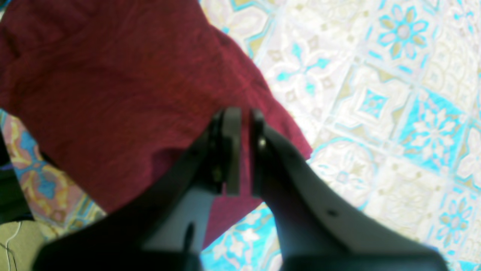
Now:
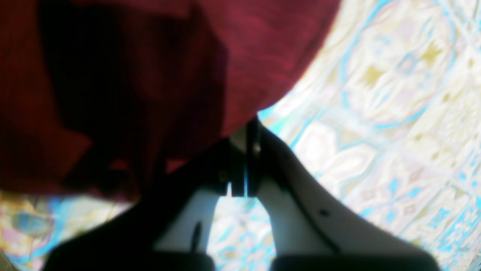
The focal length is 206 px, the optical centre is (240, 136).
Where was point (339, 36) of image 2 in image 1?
hidden
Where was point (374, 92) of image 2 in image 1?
hidden
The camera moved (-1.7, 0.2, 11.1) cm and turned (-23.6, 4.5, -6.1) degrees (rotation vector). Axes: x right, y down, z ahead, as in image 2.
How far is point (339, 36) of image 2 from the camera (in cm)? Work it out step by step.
In image 1: hidden, so can't triangulate
Depth ≈ 10.3 cm
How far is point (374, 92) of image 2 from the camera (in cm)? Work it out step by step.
In image 1: hidden, so can't triangulate
Depth ≈ 12.1 cm
